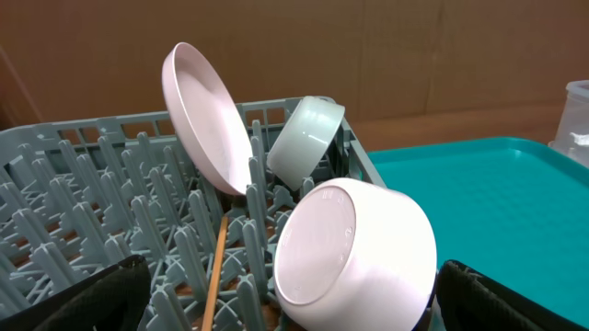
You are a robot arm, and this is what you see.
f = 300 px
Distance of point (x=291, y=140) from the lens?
31.1 cm
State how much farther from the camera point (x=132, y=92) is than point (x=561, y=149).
12.4 cm
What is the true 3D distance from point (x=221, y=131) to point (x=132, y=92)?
29.9 cm
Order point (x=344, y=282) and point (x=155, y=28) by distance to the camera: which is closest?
Point (x=344, y=282)
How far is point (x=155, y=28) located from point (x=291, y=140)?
37.5 cm
